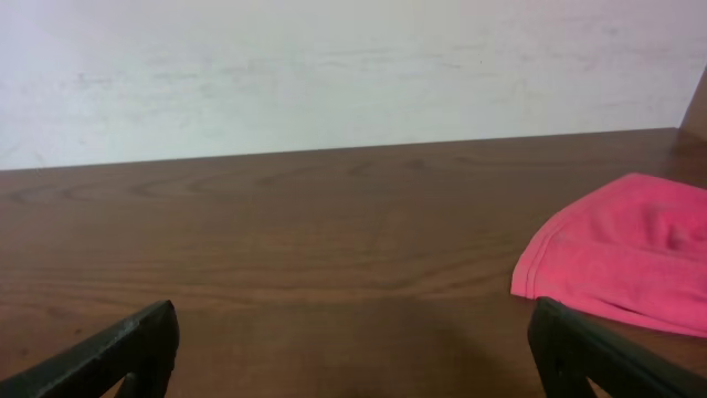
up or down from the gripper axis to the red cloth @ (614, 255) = down
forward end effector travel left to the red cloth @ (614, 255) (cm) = 21.5
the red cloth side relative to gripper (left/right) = right
